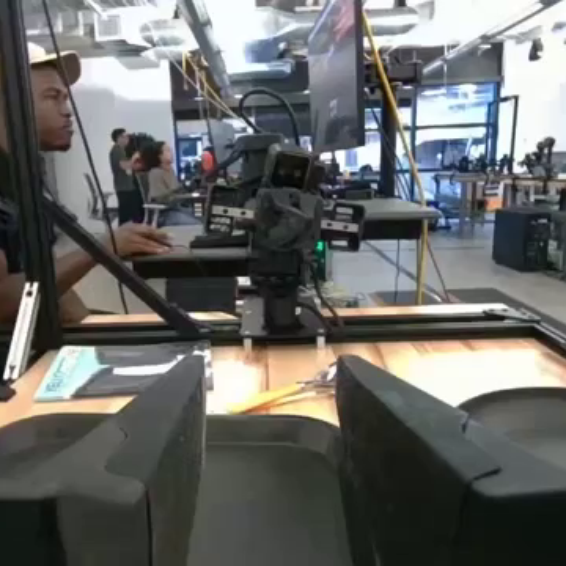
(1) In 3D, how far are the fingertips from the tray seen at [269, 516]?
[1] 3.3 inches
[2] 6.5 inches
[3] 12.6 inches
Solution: 3
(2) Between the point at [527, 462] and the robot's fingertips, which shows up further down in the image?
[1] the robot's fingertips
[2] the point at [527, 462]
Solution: 2
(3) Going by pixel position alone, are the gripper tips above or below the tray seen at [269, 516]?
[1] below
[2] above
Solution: 2
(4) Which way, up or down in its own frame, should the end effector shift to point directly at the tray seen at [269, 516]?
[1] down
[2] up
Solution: 1
